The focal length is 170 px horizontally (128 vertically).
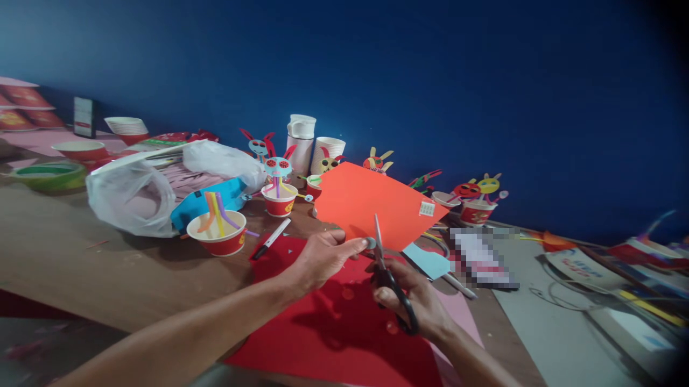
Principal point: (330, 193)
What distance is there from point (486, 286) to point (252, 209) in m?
0.53

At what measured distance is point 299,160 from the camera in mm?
452

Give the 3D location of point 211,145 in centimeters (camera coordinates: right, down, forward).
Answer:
(-22.5, -12.0, 32.0)

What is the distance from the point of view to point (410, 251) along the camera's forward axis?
36.0 centimetres

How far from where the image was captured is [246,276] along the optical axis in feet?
0.88

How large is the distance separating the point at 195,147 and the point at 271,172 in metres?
0.14

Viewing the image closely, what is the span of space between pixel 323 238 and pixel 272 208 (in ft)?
0.73

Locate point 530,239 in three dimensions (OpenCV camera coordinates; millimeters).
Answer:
(547, 169, 460)

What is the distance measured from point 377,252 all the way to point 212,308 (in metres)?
0.19

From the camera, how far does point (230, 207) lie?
1.158 feet

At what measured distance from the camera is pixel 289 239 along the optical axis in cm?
34.8

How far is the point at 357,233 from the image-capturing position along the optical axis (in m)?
0.23

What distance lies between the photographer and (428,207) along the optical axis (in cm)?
23.6

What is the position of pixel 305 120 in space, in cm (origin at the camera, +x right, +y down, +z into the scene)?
(-5.5, -21.8, 38.1)

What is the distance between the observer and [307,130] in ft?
1.31

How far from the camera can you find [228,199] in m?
0.34

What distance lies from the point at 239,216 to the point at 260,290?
6.06 inches
